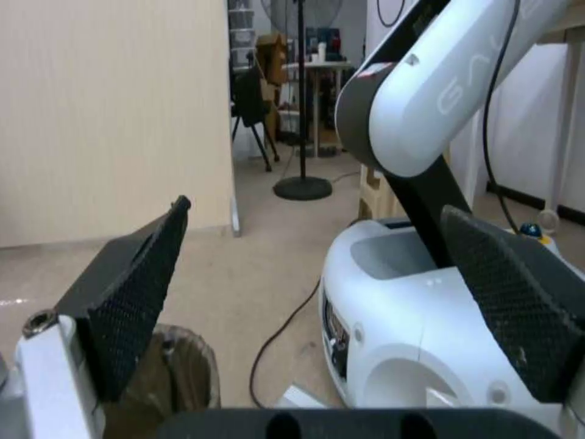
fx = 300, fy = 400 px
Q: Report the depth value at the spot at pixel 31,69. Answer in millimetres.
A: Roughly 1156 millimetres.
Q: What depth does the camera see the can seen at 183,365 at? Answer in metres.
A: The depth is 0.390 metres.
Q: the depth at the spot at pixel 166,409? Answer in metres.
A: It's about 0.421 metres away.
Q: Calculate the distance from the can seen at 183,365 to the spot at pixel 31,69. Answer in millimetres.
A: About 1309 millimetres, straight-line.
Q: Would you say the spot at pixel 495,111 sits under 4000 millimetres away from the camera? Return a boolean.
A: true
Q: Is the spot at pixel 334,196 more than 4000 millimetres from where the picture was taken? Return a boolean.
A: false
